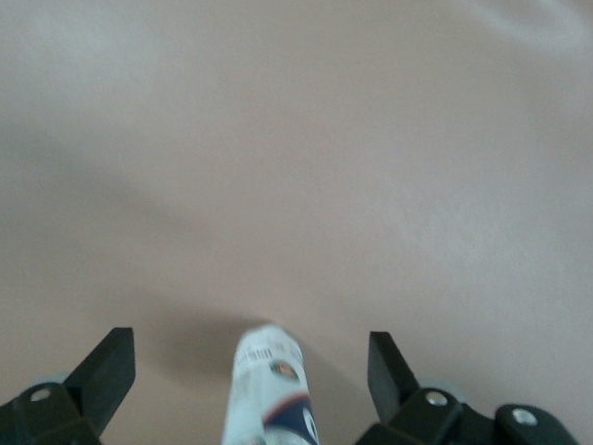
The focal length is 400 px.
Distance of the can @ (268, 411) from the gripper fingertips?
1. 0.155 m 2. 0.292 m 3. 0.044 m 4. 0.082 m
1
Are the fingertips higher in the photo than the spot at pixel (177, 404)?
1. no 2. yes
2
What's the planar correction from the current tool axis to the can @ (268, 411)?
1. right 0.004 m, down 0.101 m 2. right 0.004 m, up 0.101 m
1
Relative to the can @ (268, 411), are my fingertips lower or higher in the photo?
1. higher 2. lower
1
